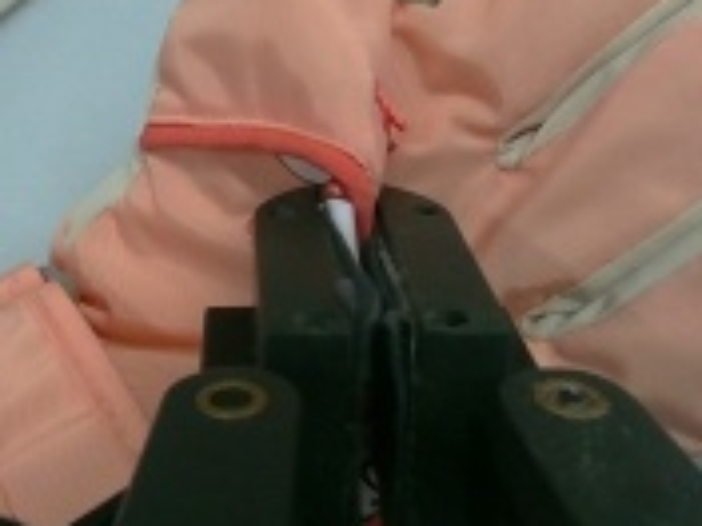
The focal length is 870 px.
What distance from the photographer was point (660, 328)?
3.90 inches

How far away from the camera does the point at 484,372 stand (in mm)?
78

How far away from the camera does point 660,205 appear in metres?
0.10

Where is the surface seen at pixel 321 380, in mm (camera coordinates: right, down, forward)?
(-3, 10, 78)

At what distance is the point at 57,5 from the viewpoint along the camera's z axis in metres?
0.19

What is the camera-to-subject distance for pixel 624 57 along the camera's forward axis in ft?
0.34

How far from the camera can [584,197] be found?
9.9 centimetres

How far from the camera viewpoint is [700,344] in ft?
0.32

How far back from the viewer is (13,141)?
0.17m

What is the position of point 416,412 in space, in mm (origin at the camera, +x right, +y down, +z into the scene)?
(6, 13, 78)

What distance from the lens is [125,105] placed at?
17.7cm
